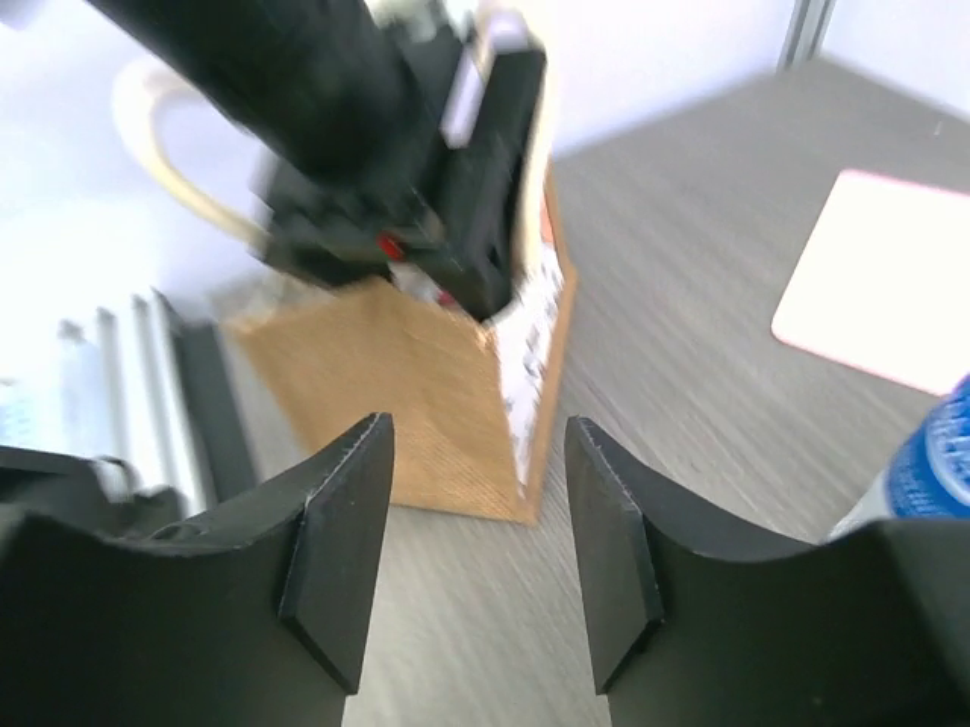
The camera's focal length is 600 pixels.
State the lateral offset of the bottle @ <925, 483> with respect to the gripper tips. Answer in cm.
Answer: Estimate: 16.6cm to the right.
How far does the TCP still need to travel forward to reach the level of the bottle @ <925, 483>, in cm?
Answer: Something like 2.5cm.
